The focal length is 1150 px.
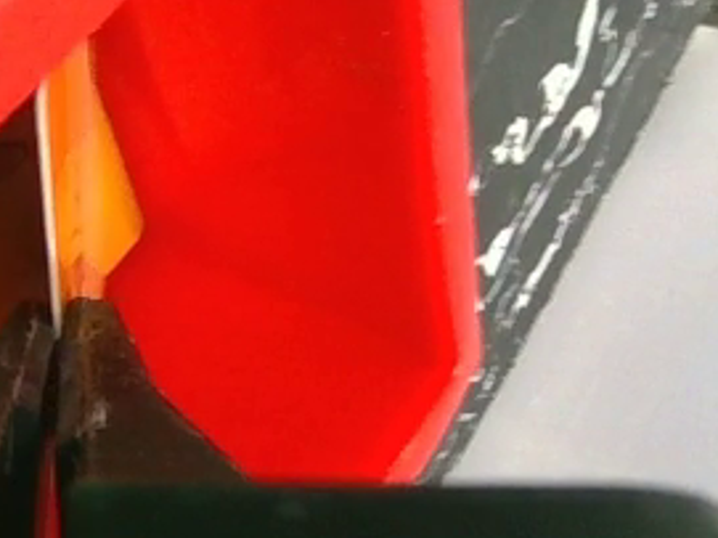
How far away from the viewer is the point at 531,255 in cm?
45.7

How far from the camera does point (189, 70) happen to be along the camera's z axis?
16.2 centimetres

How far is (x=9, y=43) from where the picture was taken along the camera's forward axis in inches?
3.12

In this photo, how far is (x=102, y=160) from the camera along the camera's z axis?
0.18 m

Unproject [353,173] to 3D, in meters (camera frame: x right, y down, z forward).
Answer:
(-0.001, -0.013, 0.162)

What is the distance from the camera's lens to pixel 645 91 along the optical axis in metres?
0.51

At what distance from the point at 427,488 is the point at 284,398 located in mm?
143

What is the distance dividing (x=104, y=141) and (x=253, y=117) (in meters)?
0.03

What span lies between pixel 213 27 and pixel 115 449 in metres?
0.08

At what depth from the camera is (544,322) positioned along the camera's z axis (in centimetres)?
53.7

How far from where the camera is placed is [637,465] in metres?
0.50

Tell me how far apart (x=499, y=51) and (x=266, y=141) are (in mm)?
213

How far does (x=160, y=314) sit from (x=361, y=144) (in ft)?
0.18

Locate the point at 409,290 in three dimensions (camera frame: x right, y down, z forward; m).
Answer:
(0.006, 0.003, 0.174)

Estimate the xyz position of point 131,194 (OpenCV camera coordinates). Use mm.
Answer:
(-39, -13, 193)

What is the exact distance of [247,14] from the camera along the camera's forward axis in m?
0.15

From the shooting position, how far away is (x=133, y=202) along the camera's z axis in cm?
19.5
